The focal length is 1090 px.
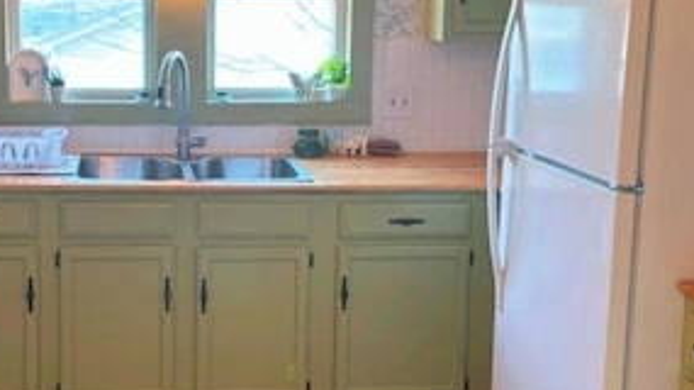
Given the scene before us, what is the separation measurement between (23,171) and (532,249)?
5.90 feet

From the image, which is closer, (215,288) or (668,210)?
(668,210)

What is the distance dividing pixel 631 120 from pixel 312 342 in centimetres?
170

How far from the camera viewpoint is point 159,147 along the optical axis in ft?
13.8

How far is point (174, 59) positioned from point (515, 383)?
70.3 inches

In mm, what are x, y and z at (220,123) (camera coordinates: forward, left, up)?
(4259, 500, 283)

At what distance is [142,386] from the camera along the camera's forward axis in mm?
3762

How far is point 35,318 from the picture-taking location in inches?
144

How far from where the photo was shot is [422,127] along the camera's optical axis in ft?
14.5

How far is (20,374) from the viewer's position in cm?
368

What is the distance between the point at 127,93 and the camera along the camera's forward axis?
4.21 m

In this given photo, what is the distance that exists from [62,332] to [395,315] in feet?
3.82

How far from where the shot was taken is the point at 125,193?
11.8 feet

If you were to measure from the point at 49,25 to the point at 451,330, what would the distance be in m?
1.92

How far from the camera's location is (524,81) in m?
3.01

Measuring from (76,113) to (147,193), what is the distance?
28.0 inches

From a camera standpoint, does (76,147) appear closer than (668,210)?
No

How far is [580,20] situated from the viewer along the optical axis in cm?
267

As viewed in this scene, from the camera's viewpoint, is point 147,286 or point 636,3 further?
point 147,286

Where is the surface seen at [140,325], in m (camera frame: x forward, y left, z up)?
(3.72, 0.71, -0.45)

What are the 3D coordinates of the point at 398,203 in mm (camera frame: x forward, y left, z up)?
(3792, -172, -28)
